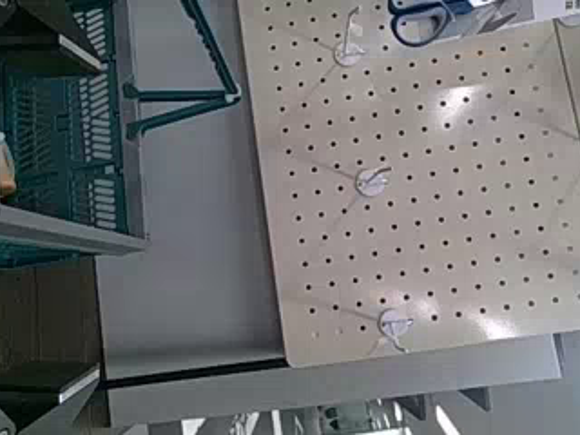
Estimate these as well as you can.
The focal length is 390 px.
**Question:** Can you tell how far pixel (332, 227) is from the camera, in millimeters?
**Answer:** Maybe 490 mm.

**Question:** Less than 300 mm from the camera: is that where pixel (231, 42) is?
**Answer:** no

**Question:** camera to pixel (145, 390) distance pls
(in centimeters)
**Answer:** Its depth is about 50.8 cm.

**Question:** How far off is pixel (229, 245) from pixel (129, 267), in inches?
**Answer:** Estimated: 5.8 in.

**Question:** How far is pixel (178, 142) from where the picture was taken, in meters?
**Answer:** 0.561 m or so.

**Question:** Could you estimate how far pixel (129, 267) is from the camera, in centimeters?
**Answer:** I'd estimate 55.1 cm.

